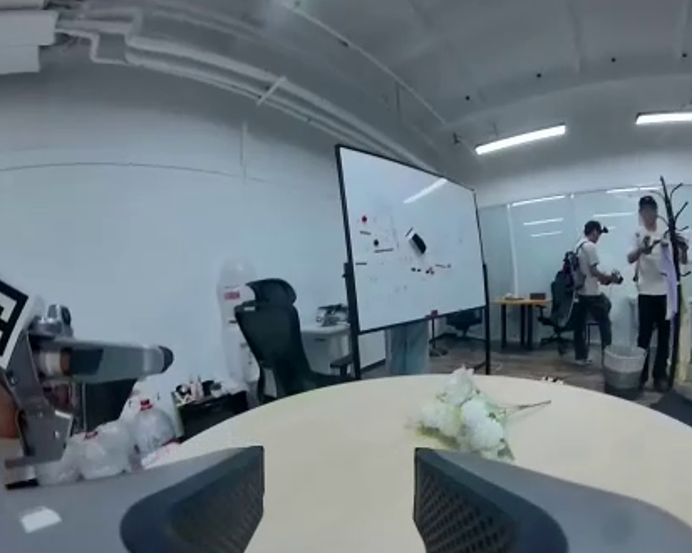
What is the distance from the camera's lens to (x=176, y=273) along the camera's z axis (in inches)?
64.26

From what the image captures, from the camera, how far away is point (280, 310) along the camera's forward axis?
3.877 ft

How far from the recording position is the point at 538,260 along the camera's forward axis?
3541 mm

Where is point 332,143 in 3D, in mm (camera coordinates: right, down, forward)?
(-157, -1641, 3031)

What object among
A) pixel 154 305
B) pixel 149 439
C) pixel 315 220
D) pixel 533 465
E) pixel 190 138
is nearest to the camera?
pixel 533 465

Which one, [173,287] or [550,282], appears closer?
[173,287]

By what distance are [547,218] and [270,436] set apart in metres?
4.737

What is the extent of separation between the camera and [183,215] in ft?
5.662

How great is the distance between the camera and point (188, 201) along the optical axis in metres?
1.764

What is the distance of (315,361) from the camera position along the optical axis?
1.941m

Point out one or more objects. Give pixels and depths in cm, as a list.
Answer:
- whiteboard (411, 257): 133.2 cm

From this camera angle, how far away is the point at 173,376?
57.17 inches

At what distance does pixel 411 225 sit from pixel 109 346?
4.479ft

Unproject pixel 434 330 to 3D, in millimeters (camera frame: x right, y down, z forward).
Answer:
(1494, 878, 4039)

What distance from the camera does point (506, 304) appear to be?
3.248 meters

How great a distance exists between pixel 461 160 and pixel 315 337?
4.411 meters

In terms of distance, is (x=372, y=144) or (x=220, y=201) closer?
(x=220, y=201)

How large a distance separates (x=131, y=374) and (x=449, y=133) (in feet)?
15.736
